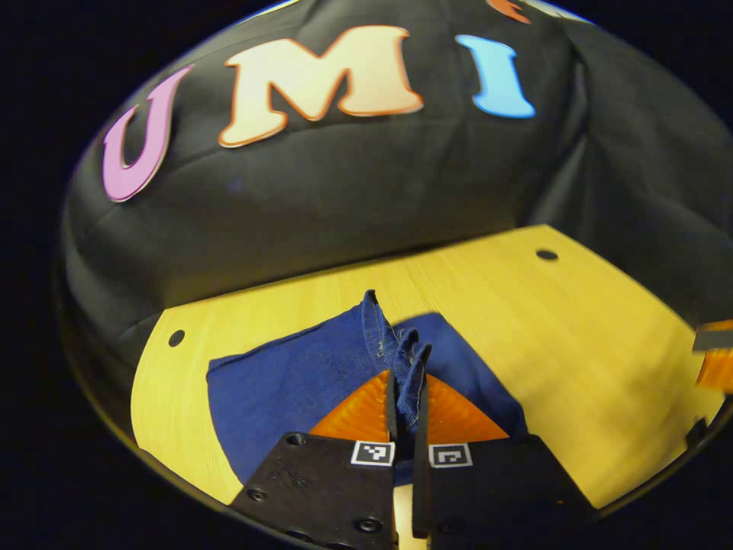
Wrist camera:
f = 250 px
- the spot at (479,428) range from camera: 7.3 centimetres
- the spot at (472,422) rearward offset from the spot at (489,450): 2.7 centimetres
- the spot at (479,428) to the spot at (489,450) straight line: 2.2 centimetres
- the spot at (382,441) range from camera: 7.2 centimetres
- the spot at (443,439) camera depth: 7.0 centimetres
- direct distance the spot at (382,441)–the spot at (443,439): 2.4 centimetres
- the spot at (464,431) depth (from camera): 7.4 centimetres
